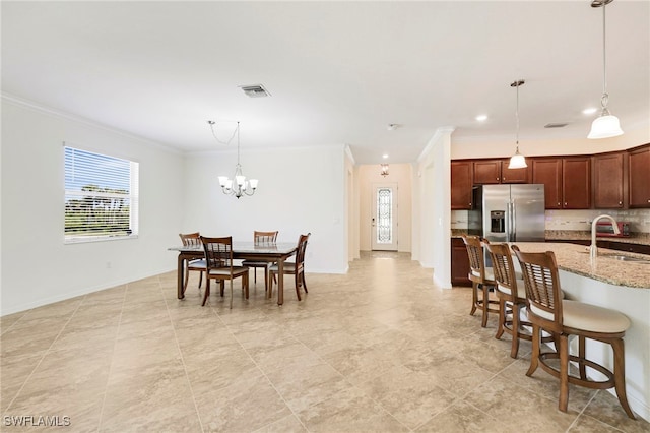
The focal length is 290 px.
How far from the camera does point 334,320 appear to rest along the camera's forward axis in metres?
3.42

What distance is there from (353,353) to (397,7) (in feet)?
9.00

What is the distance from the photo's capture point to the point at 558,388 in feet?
6.81

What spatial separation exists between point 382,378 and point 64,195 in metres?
4.98

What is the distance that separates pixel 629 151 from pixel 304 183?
546 centimetres

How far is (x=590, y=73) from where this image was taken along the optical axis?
295 centimetres

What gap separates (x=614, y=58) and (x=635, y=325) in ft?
7.84

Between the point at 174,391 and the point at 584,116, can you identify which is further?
the point at 584,116

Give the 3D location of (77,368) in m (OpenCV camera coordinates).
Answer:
(-1.99, 1.22, 2.34)

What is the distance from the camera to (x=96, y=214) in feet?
16.0

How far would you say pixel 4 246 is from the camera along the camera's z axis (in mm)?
3582

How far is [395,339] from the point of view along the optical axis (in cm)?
289

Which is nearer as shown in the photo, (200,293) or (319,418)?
(319,418)

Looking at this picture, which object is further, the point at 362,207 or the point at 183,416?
the point at 362,207

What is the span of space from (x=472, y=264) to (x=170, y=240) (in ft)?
19.4

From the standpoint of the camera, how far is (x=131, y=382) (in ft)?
7.05

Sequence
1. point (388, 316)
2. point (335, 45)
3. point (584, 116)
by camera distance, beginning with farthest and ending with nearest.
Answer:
1. point (584, 116)
2. point (388, 316)
3. point (335, 45)

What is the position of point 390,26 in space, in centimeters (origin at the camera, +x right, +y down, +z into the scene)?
(50, -145, 223)

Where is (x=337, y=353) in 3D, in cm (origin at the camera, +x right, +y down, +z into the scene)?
(11, 122, 261)

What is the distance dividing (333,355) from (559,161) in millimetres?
5134

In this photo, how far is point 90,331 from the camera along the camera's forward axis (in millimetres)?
3078

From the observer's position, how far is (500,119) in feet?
14.5

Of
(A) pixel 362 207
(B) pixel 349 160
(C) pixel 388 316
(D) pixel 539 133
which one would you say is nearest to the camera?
(C) pixel 388 316
